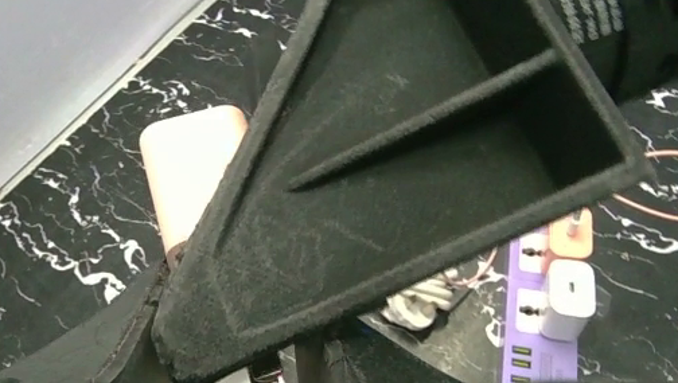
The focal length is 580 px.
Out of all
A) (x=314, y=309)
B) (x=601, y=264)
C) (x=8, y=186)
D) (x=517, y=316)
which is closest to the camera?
(x=314, y=309)

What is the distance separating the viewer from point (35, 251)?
1.847ft

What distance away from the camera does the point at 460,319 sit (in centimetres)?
49.1

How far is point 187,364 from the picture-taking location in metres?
0.09

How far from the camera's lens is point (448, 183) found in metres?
0.10

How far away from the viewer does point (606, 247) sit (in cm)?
51.5

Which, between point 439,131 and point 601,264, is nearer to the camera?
point 439,131

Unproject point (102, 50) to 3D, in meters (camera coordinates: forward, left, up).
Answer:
(0.672, 0.285, 0.171)

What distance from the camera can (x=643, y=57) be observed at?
0.550ft

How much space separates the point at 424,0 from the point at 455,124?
0.088 ft

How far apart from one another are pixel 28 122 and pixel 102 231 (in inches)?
7.09

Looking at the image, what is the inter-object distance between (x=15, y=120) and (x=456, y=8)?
0.64m

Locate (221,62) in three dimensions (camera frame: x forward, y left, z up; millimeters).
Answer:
(679, 140, 152)

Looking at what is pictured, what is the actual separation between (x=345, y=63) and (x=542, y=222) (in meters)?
0.04

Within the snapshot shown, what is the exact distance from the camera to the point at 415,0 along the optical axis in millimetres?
116

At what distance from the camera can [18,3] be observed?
0.56 meters

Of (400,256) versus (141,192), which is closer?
(400,256)

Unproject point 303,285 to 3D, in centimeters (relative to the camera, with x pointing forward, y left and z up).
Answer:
(9.4, 0.6, -1.5)

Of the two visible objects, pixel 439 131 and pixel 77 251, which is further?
pixel 77 251

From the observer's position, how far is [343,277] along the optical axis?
96 millimetres

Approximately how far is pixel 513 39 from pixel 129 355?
0.275ft

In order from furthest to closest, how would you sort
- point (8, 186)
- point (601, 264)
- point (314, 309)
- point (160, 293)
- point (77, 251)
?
point (8, 186), point (77, 251), point (601, 264), point (160, 293), point (314, 309)

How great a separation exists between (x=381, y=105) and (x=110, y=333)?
0.202 feet
